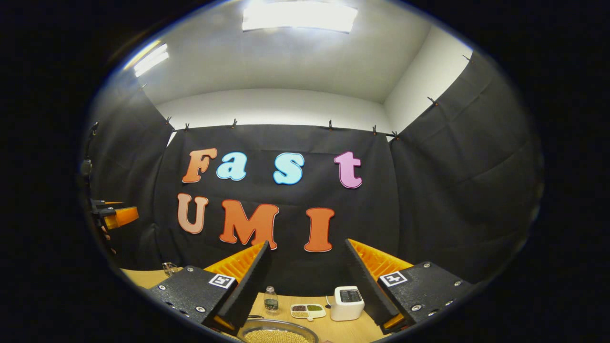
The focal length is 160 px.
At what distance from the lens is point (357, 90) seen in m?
2.470

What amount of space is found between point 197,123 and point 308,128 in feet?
7.441

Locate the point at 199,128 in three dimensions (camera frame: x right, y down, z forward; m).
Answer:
(-0.918, -0.452, 1.035)

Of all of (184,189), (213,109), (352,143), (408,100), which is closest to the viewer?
(184,189)

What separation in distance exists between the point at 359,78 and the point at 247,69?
204.3 cm

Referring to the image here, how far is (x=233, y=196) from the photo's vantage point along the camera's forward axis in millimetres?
831

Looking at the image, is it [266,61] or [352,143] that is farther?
[266,61]

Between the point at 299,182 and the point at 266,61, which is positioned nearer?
the point at 299,182

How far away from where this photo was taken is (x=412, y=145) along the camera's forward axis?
865 mm

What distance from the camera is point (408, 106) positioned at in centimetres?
181.6

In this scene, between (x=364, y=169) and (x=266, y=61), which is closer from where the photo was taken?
(x=364, y=169)

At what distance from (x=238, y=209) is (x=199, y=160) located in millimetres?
500

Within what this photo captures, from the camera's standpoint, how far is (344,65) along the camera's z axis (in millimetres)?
1899

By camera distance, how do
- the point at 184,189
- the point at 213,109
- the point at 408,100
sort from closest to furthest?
the point at 184,189, the point at 408,100, the point at 213,109

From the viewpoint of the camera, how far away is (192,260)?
61.5 centimetres

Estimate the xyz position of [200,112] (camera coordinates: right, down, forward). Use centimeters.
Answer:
(-197.5, -132.5, 214.5)

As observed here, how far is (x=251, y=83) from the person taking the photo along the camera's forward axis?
2364mm

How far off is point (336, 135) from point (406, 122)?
170.0cm

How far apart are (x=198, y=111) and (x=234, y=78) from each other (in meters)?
0.975

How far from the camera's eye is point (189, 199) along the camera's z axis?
29.71 inches

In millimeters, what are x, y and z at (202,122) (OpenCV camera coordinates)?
(-1819, -1043, 2098)

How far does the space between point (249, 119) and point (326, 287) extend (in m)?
2.620

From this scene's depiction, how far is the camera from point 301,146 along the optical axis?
102.1 centimetres
